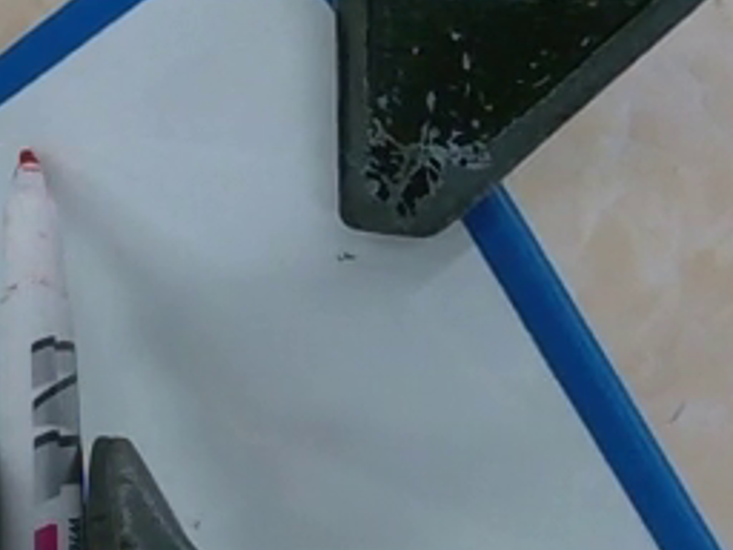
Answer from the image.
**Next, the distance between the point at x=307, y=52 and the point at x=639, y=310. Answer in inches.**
10.1 inches.

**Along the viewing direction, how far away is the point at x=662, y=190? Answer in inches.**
16.0 inches.

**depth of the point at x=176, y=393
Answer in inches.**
7.5 inches.

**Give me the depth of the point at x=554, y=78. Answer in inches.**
5.7 inches.

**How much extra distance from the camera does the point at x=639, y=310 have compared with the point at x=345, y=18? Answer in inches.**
9.9 inches.

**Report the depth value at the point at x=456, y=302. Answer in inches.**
6.8 inches.

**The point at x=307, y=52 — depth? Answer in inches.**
6.4 inches.

